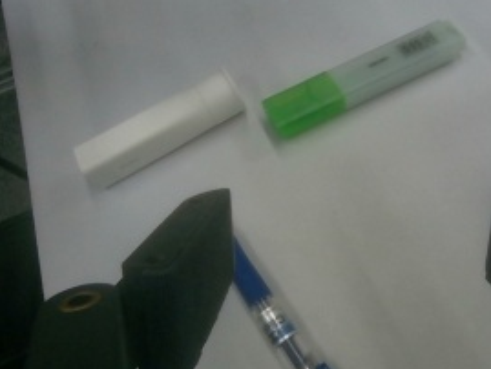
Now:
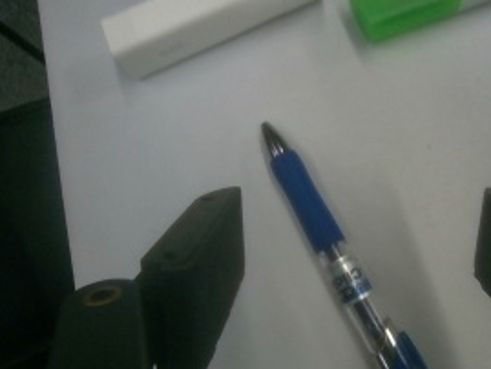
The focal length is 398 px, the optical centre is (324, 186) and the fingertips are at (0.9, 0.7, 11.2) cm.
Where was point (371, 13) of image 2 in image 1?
[278, 119]
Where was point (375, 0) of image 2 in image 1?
[280, 110]
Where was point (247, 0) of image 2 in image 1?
[184, 121]
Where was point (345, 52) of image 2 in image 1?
[265, 148]
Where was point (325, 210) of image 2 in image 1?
[255, 273]
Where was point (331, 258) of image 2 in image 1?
[259, 309]
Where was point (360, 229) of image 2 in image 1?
[285, 284]
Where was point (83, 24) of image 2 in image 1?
[59, 151]
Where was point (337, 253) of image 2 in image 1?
[265, 304]
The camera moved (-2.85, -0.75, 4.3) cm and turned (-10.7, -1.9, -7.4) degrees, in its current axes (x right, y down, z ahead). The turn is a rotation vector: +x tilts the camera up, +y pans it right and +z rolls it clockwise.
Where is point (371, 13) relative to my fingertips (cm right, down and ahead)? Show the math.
Same point in image 1: (278, 119)
Lens distortion: small
With the camera's turn undone = (278, 119) rotated by (10.7, 1.9, 7.4) degrees = (304, 35)
Shift in x = 304 − 371 = -67 px
Pixels from centre = 304 − 324 = -20 px
Depth = (focal length × move right − pixels from centre × move ahead) / shift = (398 × (-2.85) − (-20) × 4.3) / (-67) = (-1134.3 − (-86)) / (-67) = -1048.3 / (-67) = 15.6 cm
Right of the camera = (x − centre x) × depth / focal length = (371 − 324) × 15.6 / 398 = 1.8 cm
Down from the camera = (y − centre y) × depth / focal length = (13 − 186) × 15.6 / 398 = -6.8 cm
From the fingertips = (right, down, depth) − fingertips = (1.8, -6.8, 15.6) − (0.9, 0.7, 11.2) = (0.9, -7.5, 4.4) cm
Would closing now pinch that exact spot? no
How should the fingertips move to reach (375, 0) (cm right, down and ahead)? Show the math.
Same point in image 1: (280, 110)
Lens distortion: small
With the camera's turn undone = (280, 110) rotated by (10.7, 1.9, 7.4) degrees = (307, 25)
Shift in x = 307 − 375 = -68 px
Pixels from centre = 307 − 324 = -17 px
Depth = (focal length × move right − pixels from centre × move ahead) / shift = (398 × (-2.85) − (-17) × 4.3) / (-68) = (-1134.3 − (-73.1)) / (-68) = -1061.2 / (-68) = 15.6 cm
Right of the camera = (x − centre x) × depth / focal length = (375 − 324) × 15.6 / 398 = 2.0 cm
Down from the camera = (y − centre y) × depth / focal length = (0 − 186) × 15.6 / 398 = -7.3 cm
From the fingertips = (right, down, depth) − fingertips = (2.0, -7.3, 15.6) − (0.9, 0.7, 11.2) = (1.1, -8.0, 4.4) cm
Would closing now pinch that exact spot? no
